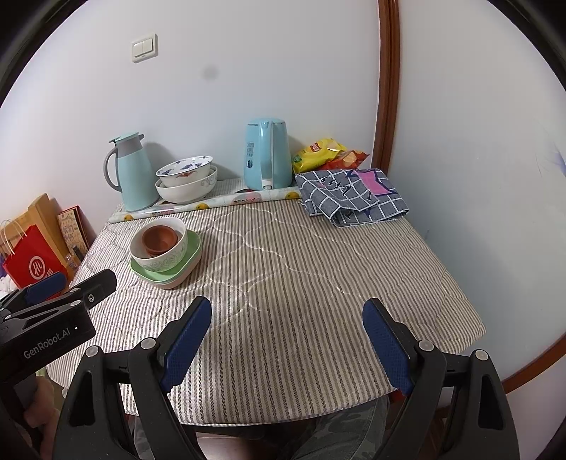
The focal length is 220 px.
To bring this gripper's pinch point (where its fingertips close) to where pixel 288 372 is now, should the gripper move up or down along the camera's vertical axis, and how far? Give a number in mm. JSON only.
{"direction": "down", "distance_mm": 139}

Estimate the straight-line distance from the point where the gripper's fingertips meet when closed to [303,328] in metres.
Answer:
0.200

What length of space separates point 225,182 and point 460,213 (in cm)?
71.2

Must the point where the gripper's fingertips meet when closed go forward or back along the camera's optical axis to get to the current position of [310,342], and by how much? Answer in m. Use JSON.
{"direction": "forward", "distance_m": 0.158}

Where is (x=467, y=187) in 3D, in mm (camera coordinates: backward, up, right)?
(-392, 133, 447)

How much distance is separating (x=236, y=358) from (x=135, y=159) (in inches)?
23.25

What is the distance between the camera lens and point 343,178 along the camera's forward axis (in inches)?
21.75

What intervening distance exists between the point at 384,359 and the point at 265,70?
73.3cm

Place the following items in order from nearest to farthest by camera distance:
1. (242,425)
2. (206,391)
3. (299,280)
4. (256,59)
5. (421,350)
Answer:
1. (421,350)
2. (242,425)
3. (206,391)
4. (299,280)
5. (256,59)

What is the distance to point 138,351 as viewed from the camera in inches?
2.48

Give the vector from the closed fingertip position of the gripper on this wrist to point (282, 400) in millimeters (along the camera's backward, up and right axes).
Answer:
(-94, -165, -8)

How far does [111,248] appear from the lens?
1.431 feet

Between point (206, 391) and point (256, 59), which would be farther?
point (256, 59)

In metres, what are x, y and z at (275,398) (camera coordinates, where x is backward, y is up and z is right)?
(-0.224, -0.201, -0.016)

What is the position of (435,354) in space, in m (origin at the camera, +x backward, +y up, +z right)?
(-0.064, -0.046, 0.060)

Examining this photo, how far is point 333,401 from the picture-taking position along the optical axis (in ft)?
0.719

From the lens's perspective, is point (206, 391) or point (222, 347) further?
point (222, 347)

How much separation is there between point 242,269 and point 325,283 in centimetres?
15.3

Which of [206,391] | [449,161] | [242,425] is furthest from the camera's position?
[449,161]

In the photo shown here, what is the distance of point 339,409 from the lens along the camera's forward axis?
0.701ft

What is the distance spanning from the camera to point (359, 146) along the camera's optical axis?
0.731 metres

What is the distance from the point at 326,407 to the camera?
214 millimetres

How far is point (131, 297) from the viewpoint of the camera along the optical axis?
33.1 cm

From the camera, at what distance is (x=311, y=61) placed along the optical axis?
51.7 cm

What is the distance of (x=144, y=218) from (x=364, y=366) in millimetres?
641

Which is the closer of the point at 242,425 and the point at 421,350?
the point at 421,350

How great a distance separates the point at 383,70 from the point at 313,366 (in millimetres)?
861
